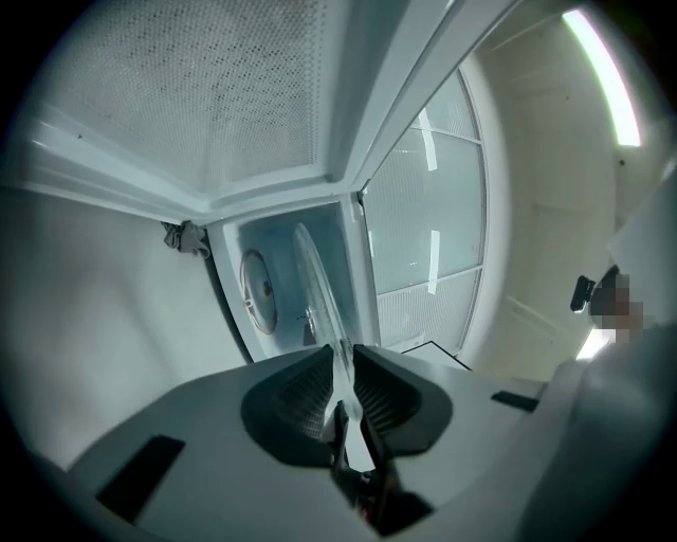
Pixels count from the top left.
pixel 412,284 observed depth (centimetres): 113
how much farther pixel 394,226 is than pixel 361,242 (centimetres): 74
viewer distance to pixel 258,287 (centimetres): 30
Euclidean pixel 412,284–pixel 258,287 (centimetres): 109
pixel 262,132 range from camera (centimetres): 9
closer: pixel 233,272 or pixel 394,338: pixel 233,272
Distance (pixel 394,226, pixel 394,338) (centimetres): 91
